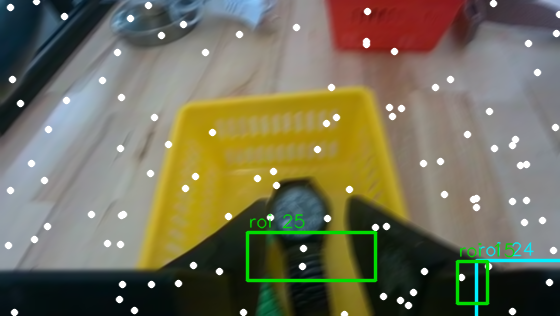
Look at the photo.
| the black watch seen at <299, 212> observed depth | 6.5 inches |
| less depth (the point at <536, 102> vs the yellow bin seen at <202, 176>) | the yellow bin seen at <202, 176> |
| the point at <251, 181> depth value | 8.0 inches |
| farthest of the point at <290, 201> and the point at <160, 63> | the point at <160, 63> |
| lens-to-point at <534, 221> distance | 6.6 inches |
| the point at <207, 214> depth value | 6.9 inches |
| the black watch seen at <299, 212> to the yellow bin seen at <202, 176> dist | 2.5 inches |
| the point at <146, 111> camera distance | 10.3 inches |
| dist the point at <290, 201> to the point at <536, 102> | 8.1 inches |
